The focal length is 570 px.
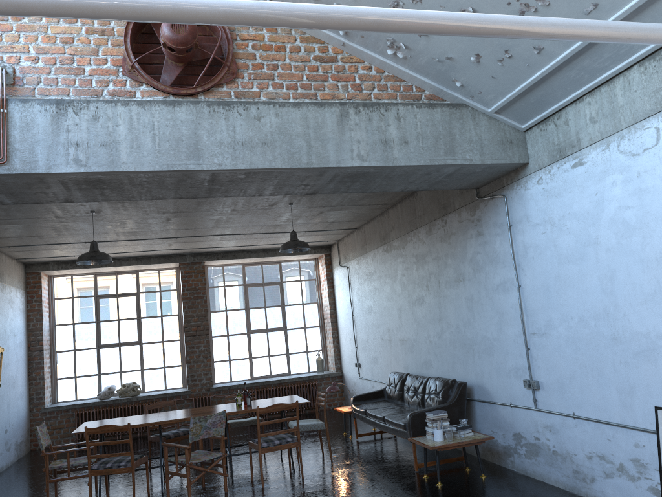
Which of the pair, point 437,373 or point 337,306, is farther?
point 337,306

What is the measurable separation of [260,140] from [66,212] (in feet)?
14.0

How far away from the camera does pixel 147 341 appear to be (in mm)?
13503

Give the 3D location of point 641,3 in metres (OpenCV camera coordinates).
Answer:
(2.23, -1.76, 4.12)

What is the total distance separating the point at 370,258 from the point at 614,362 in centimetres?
649

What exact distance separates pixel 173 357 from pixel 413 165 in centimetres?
965

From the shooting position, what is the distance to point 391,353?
10.5 meters

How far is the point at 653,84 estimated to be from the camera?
4.55 meters

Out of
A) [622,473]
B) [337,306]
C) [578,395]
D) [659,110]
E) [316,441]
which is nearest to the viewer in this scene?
[659,110]

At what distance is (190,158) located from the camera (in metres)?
5.24

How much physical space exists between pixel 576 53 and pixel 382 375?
7.50 metres

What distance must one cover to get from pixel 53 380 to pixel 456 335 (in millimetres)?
9413

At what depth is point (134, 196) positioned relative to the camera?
594cm

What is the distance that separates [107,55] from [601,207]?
4726 mm

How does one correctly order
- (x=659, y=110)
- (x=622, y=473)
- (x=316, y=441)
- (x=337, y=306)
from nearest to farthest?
(x=659, y=110)
(x=622, y=473)
(x=316, y=441)
(x=337, y=306)

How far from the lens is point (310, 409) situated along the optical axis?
13.4 metres

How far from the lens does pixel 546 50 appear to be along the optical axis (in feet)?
16.2

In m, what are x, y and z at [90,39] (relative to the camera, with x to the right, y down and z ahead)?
(-2.22, -1.92, 5.28)

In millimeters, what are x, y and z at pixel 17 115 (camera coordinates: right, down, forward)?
(-2691, -1139, 4916)

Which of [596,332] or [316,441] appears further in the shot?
[316,441]

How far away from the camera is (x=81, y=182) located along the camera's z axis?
17.3 feet

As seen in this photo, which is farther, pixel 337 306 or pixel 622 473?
pixel 337 306

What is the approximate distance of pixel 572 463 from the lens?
578cm
